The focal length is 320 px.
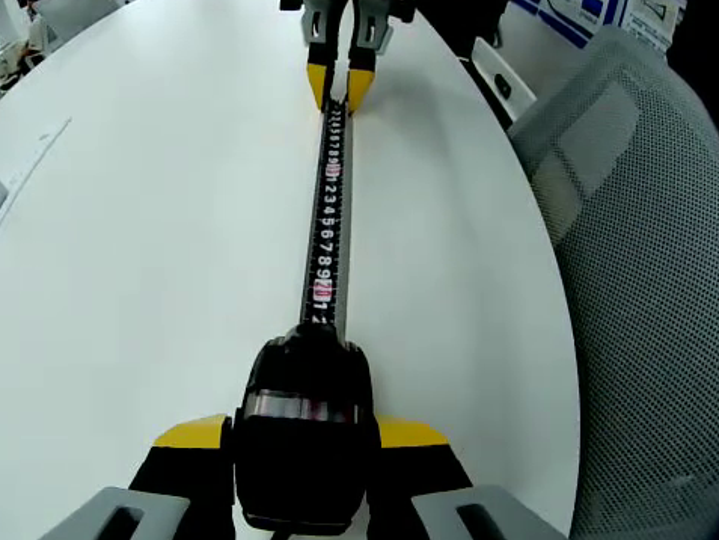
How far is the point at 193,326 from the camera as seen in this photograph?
176 millimetres

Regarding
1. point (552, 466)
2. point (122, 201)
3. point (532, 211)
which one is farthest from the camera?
point (532, 211)

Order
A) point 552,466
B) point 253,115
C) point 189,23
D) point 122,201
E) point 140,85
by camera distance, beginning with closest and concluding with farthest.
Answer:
1. point 552,466
2. point 122,201
3. point 253,115
4. point 140,85
5. point 189,23

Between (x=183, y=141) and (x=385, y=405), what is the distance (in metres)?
0.286

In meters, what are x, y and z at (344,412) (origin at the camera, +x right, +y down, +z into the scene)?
(-0.003, 0.040, 0.085)

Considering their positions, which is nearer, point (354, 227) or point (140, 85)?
point (354, 227)

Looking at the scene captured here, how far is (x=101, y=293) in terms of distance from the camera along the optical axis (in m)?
0.175

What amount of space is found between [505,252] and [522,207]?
0.194 ft

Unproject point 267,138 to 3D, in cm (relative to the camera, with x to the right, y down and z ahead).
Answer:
(-8.1, -12.0, 26.5)

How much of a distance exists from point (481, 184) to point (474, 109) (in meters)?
0.134

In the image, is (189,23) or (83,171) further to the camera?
(189,23)

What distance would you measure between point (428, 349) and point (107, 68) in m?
0.672

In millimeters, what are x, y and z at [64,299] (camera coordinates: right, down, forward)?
(-223, 25, 167)

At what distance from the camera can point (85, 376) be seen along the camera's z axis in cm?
14.6

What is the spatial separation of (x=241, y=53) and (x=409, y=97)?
255 millimetres

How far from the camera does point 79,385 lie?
0.464 ft

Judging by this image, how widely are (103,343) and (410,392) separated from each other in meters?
0.200

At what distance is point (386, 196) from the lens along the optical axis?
241mm

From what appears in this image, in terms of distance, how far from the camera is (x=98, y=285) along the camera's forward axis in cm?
17.8

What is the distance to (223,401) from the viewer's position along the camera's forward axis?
0.157 m

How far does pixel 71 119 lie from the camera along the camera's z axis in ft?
0.922

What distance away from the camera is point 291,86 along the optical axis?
1.032 feet
